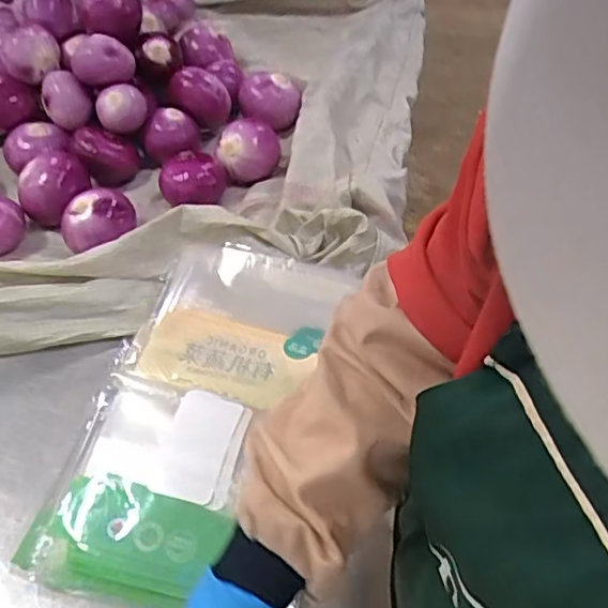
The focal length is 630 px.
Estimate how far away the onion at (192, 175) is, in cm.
79.9
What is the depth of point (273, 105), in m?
0.901
